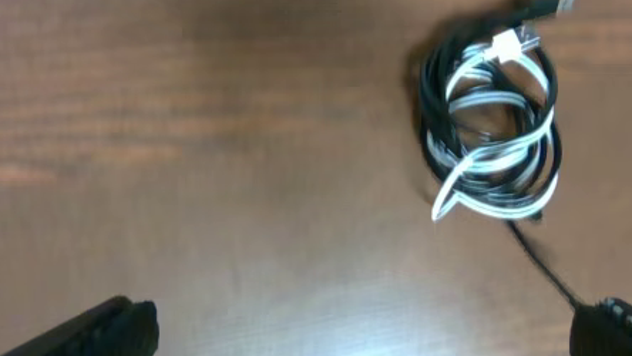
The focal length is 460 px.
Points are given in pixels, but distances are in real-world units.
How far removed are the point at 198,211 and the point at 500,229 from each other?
19.3 cm

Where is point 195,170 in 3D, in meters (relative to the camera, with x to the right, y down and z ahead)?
(-0.073, -0.005, 0.293)

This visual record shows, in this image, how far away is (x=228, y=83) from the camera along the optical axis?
297mm

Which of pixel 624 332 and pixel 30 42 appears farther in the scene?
pixel 30 42

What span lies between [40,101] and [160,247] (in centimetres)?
11.3

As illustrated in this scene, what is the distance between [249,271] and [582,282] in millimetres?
219

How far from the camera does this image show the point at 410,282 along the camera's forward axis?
0.292 m

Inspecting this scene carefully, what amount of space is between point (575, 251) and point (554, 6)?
0.165 m

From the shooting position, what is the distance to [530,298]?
0.293 meters

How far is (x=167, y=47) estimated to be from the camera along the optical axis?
298 millimetres

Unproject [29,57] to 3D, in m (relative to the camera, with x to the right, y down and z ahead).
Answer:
(-0.172, -0.073, 0.296)

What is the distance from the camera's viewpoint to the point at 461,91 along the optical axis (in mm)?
297

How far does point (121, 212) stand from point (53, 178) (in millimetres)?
44

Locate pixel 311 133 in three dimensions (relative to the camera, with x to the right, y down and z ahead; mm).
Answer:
(-2, -29, 297)

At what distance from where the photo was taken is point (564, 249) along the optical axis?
0.970ft

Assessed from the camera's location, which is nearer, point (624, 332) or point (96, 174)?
point (624, 332)

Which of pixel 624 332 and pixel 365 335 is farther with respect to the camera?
pixel 365 335

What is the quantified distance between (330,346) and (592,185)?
0.206 meters

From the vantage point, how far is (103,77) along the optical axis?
0.971 ft

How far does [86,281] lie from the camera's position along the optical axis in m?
0.288

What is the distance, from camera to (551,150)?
0.298m
